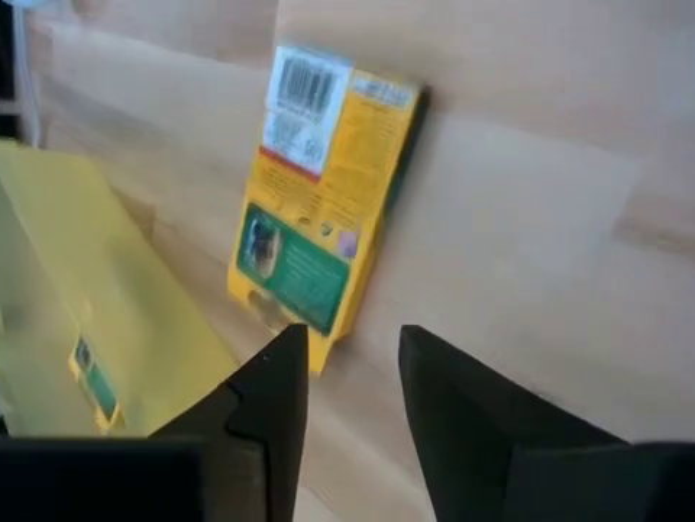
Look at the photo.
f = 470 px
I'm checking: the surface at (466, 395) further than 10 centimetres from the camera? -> Nope
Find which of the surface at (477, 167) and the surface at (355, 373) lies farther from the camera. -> surface at (355, 373)
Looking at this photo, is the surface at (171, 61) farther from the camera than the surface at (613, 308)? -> Yep
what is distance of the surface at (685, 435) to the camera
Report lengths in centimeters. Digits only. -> 12.4
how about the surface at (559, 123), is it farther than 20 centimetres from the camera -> Nope
